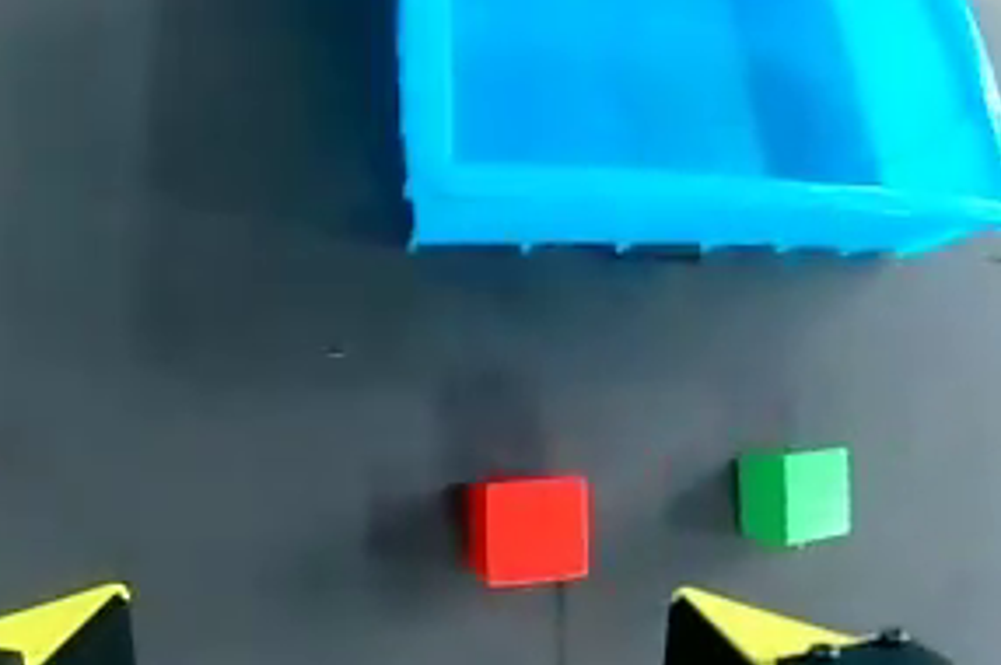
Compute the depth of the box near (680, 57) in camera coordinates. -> Around 26.1 centimetres.
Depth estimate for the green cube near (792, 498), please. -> The depth is 20.8 centimetres.
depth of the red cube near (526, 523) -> Depth: 20.0 centimetres.
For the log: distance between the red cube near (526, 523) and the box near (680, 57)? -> My estimate is 18.8 centimetres.
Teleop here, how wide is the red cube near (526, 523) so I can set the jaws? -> 3.3 centimetres
